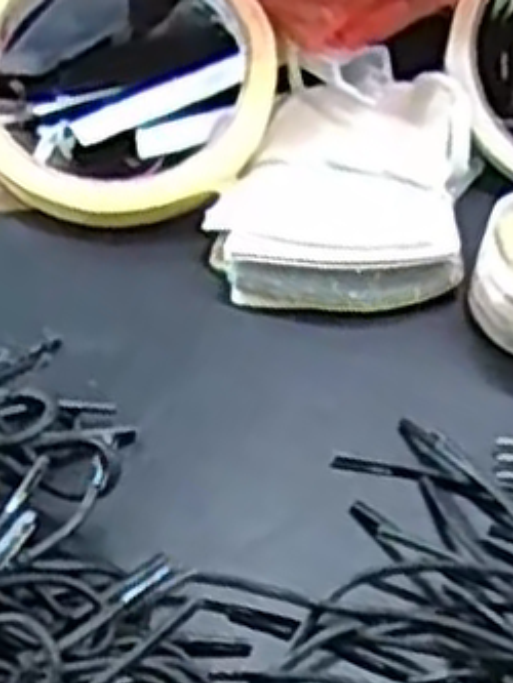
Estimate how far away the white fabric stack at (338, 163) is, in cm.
41.4
